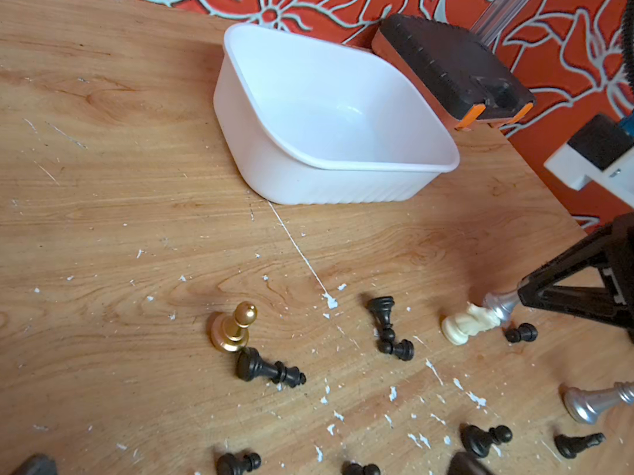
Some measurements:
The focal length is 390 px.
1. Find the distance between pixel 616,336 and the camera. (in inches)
I'd say 21.1 in.
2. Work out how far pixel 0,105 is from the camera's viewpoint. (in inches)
I'd say 9.8 in.
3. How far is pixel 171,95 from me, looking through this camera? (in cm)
I'd estimate 35.1 cm.
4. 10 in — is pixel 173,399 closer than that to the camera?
Yes.
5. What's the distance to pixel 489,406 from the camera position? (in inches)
13.8 in, roughly.
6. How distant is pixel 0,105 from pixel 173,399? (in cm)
Around 22.9 cm.
